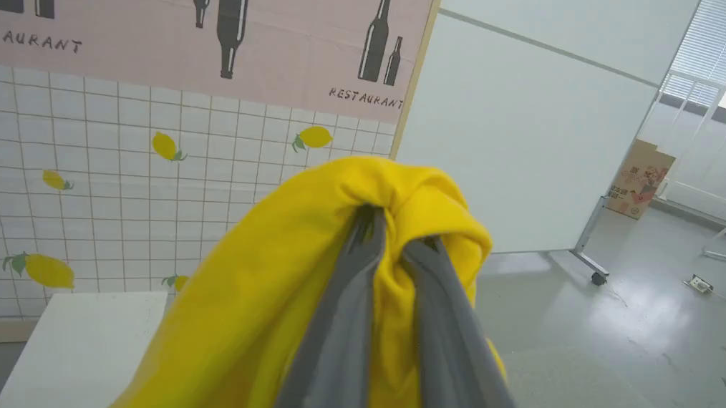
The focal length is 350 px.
The spot at column 491, row 5 sits 35.7 in from the camera.
The spot at column 89, row 72 sits 23.0 in from the camera.
The spot at column 497, row 228 sits 53.6 in from the camera.
The spot at column 537, row 147 sits 48.4 in from the camera.
